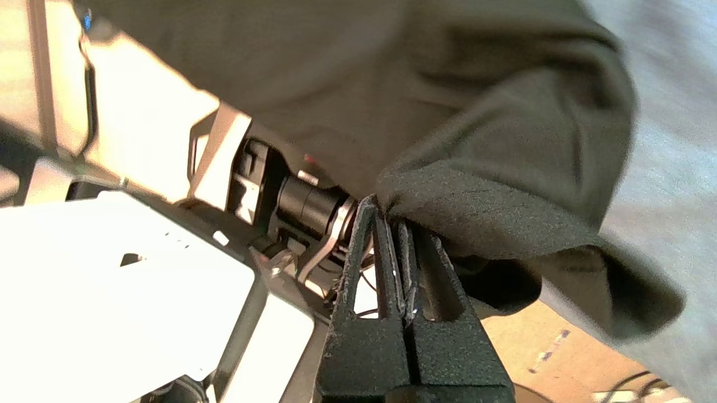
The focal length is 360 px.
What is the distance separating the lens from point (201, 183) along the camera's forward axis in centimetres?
75.4

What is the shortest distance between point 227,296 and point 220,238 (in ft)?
0.21

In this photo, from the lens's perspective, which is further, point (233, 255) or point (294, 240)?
point (294, 240)

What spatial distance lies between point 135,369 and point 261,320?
111 mm

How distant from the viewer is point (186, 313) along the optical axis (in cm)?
34.4

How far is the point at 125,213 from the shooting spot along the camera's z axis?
0.38m

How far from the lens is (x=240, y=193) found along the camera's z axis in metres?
0.78

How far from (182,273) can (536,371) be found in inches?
33.56

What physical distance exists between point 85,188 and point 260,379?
284 mm

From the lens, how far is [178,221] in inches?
15.95

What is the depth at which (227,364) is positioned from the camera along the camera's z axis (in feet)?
1.20

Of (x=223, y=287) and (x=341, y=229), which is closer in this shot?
(x=223, y=287)

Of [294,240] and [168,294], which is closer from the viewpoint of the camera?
[168,294]

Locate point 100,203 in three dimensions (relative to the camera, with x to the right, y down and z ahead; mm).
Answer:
(-274, 0, 377)

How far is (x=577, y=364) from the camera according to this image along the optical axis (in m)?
0.81

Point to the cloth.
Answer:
(476, 140)

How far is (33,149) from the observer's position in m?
0.40

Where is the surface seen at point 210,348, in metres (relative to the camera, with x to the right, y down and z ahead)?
(-0.152, 0.147, 0.364)
